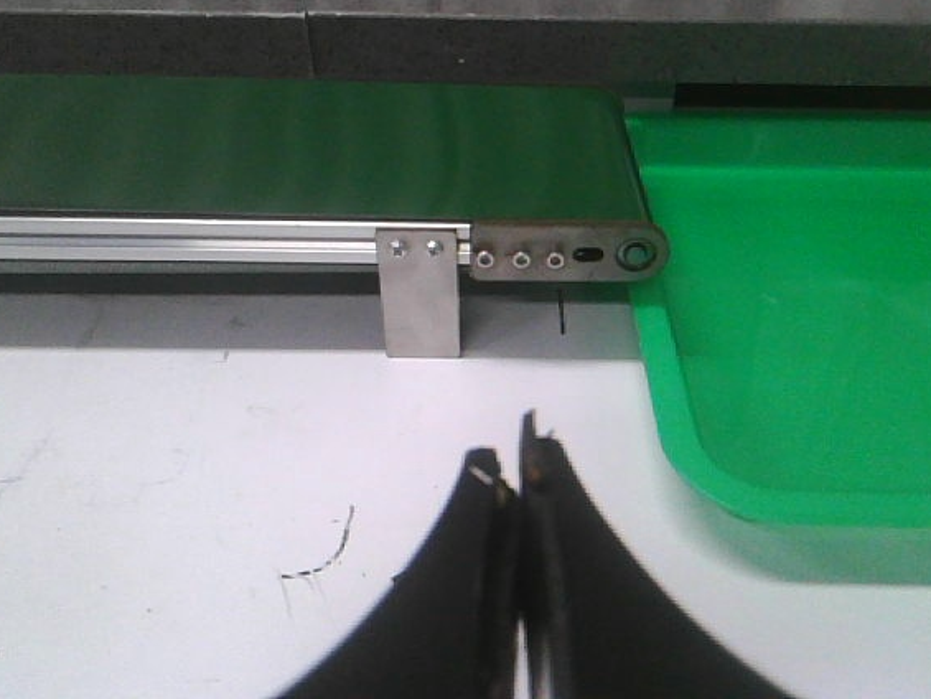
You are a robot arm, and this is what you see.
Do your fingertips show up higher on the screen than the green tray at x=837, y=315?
No
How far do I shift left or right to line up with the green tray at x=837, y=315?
Right: 6.2 inches
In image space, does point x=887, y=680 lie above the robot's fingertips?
No
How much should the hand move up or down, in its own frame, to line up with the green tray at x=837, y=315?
Down: 3.2 inches
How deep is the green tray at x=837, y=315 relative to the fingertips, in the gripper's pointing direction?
Around 10.5 inches
